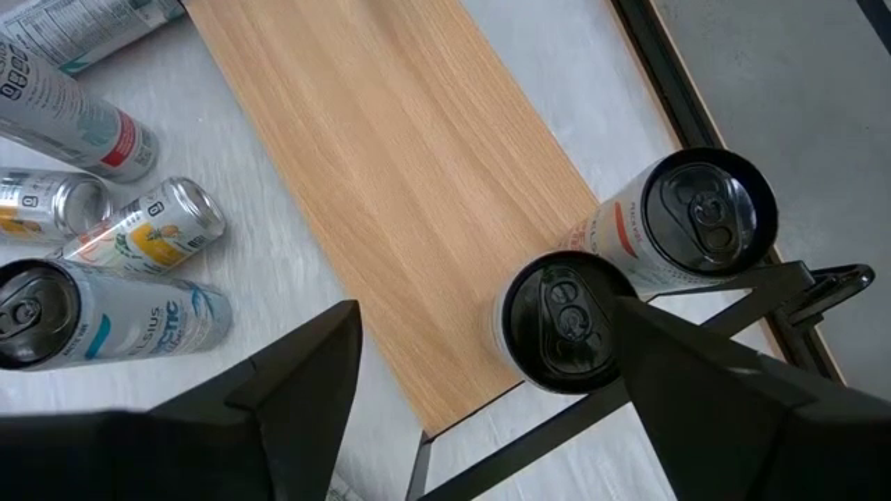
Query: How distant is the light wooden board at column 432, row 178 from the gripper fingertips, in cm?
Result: About 24.6 centimetres.
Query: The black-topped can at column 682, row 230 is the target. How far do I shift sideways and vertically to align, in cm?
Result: 8.5 centimetres to the right and 0.1 centimetres up.
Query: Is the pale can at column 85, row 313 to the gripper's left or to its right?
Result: Left.
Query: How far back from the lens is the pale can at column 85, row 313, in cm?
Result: About 22.2 centimetres.
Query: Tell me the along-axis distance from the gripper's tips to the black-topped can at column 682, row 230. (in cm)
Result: About 7.4 centimetres.
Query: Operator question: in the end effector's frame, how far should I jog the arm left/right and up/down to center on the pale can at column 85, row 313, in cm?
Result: 18.7 centimetres to the left and 5.1 centimetres down.
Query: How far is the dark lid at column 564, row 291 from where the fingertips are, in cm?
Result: About 7.4 centimetres.
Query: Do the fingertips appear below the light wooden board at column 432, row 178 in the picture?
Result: Yes.
